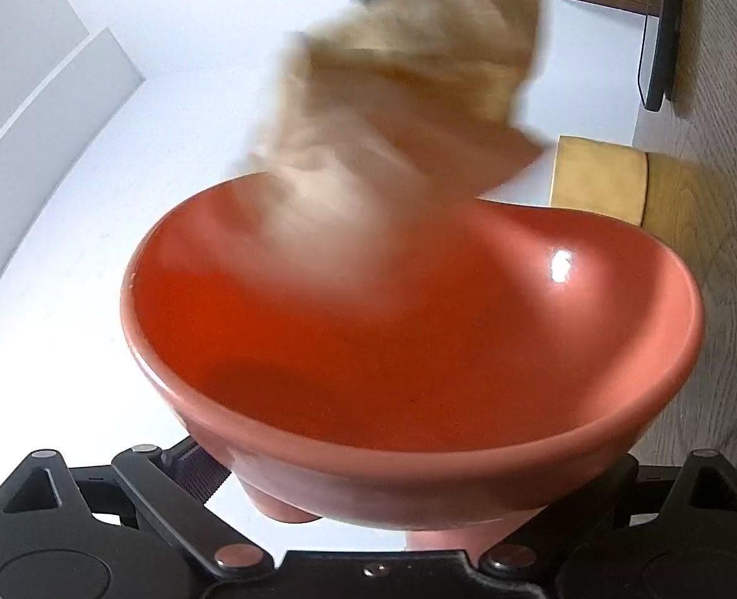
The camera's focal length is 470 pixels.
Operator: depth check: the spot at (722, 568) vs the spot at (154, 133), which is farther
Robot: Seen from the camera, of the spot at (722, 568) and the spot at (154, 133) the further one is the spot at (154, 133).
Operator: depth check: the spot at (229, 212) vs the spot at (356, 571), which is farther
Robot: Seen from the camera, of the spot at (229, 212) and the spot at (356, 571) the further one is the spot at (229, 212).
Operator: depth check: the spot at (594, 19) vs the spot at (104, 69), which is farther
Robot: Seen from the camera, of the spot at (594, 19) and the spot at (104, 69) the further one is the spot at (104, 69).
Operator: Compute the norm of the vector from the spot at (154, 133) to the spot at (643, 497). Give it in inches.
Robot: The spot at (154, 133) and the spot at (643, 497) sit about 62.9 inches from each other.
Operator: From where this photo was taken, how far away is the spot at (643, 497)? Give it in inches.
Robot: The range from the camera to the spot at (643, 497) is 3.2 inches.
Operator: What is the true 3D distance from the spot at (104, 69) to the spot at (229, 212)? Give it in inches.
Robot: Between the spot at (104, 69) and the spot at (229, 212), the distance is 75.7 inches.
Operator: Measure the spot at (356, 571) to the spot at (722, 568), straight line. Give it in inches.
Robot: The spot at (356, 571) and the spot at (722, 568) are 2.2 inches apart.
